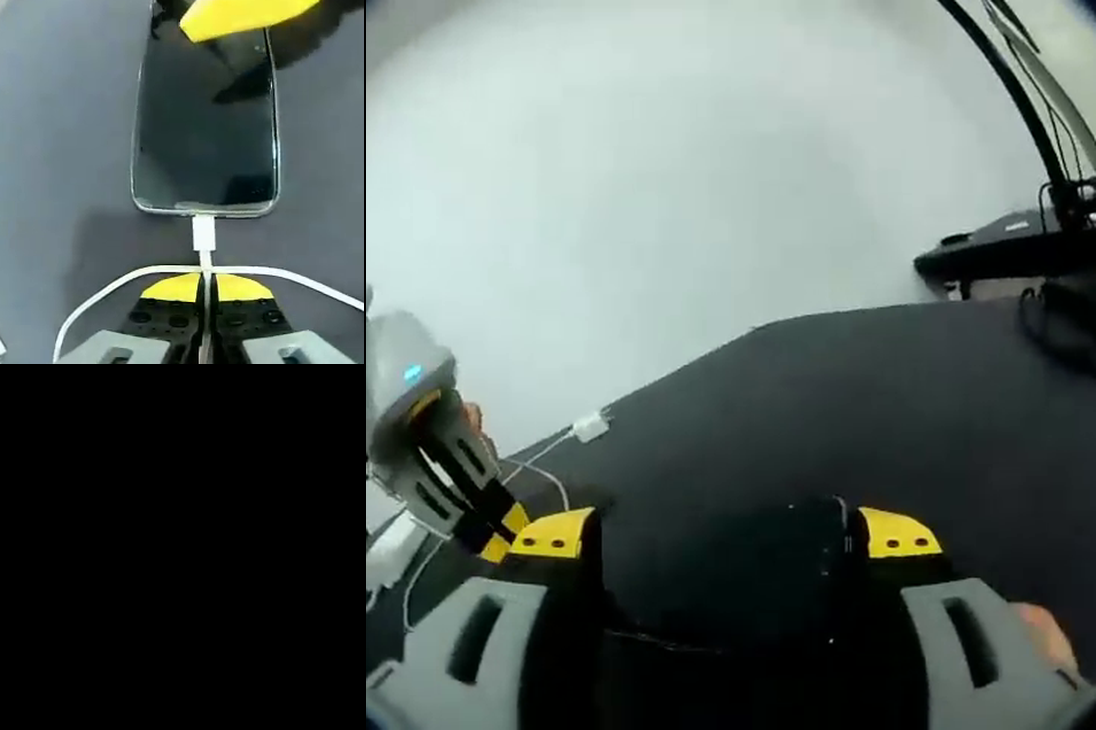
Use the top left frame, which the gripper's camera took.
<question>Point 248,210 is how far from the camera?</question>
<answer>116 millimeters.</answer>
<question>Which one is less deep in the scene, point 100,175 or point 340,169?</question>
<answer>Point 340,169.</answer>
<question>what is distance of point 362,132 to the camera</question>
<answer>102 millimeters.</answer>
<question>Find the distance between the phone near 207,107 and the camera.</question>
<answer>124 millimeters.</answer>
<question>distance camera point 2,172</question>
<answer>175 millimeters.</answer>
